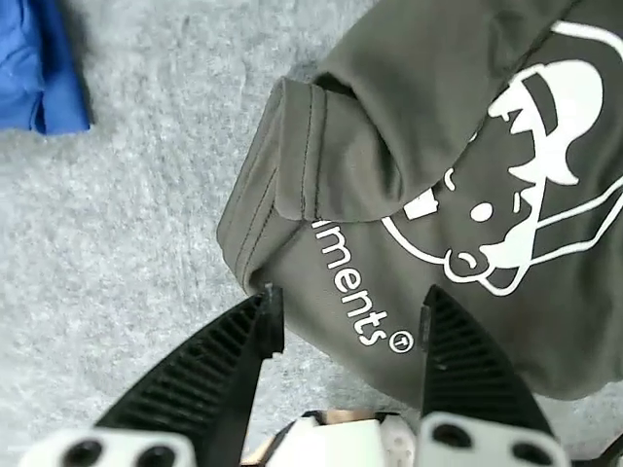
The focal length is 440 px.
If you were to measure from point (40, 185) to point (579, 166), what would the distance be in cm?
26.3

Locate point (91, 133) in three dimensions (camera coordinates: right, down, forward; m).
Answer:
(-0.102, -0.046, 0.218)

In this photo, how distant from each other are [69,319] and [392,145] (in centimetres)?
20.3

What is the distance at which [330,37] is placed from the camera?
202mm

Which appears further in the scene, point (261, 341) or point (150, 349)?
point (150, 349)

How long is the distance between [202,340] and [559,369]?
0.21 meters

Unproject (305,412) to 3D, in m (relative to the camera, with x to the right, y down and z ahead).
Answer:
(0.003, 0.113, 0.274)

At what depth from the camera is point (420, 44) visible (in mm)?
190

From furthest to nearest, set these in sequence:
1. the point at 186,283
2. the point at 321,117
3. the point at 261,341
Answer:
the point at 186,283, the point at 321,117, the point at 261,341

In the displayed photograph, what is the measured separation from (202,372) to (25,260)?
0.20 m

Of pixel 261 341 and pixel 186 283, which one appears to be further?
pixel 186 283

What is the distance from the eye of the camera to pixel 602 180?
209mm

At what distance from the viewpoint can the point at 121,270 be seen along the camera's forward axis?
24.4 centimetres

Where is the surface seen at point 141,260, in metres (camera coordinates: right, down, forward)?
(-0.086, 0.017, 0.242)

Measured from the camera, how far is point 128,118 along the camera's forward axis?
0.705 feet

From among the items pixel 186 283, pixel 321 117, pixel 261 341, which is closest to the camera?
pixel 261 341

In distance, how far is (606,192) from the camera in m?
0.21

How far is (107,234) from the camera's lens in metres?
0.24

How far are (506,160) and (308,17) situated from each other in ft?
0.37

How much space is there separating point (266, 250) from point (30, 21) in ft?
0.45

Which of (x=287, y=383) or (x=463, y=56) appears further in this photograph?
(x=287, y=383)

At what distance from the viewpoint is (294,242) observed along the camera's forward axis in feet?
0.74

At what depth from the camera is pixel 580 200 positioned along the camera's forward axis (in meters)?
0.21
